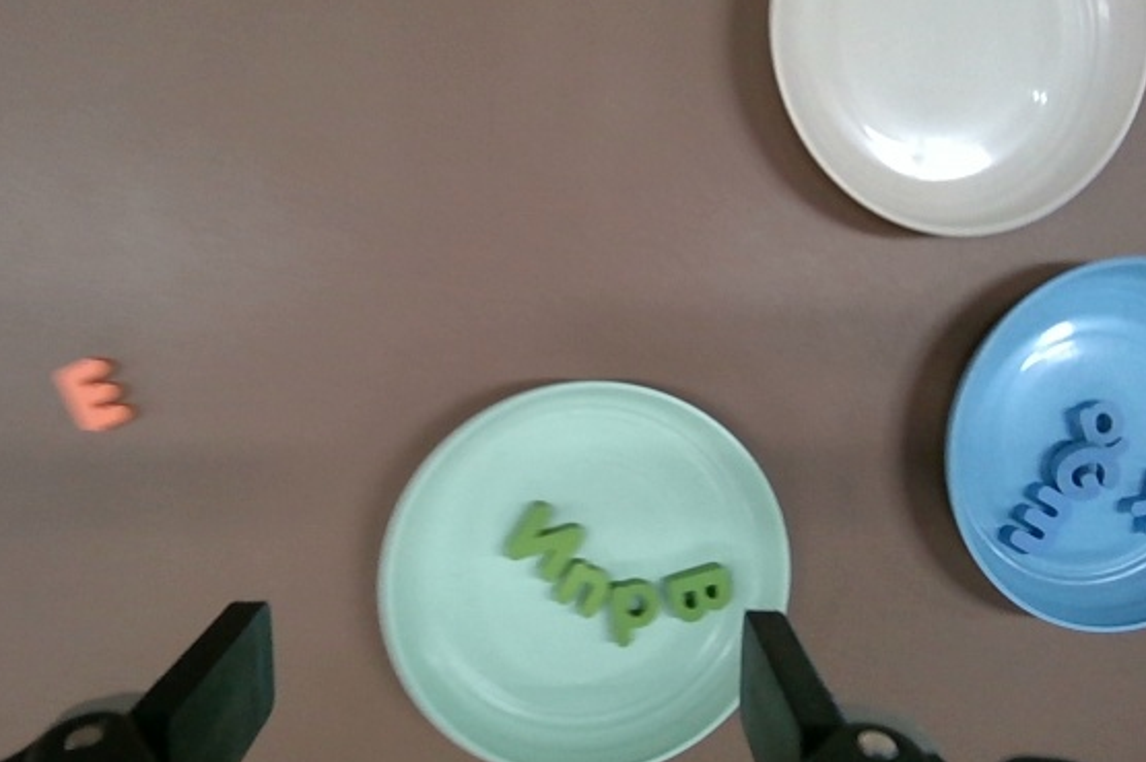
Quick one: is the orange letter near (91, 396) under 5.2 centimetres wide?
yep
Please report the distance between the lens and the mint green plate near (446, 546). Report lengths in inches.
15.4 inches
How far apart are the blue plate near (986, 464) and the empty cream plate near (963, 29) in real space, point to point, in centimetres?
22.6 centimetres
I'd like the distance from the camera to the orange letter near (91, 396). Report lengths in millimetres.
368 millimetres
